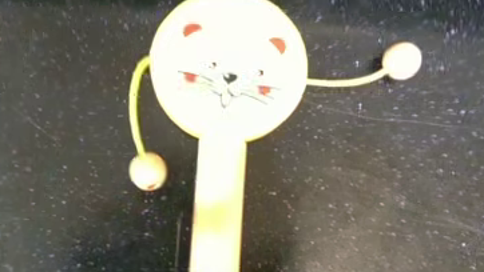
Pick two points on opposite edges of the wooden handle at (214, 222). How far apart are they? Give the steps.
Physical size ~ 1.5 cm
Endpoints: (193, 221), (241, 224)
Apparent size = sqrt((241 - 193)**2 + (224 - 221)**2) = 48 px
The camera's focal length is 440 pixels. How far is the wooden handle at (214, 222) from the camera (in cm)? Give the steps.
Distance from the camera = focal length * physical size / apparent size = 440 * 1.5 / 48 = 13.8 cm
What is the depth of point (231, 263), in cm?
13.2
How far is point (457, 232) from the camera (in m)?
0.148
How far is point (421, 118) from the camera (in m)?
0.151
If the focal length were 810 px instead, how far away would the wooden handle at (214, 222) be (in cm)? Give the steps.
Distance from the camera = focal length * physical size / apparent size = 810 * 1.5 / 48 = 25.3 cm
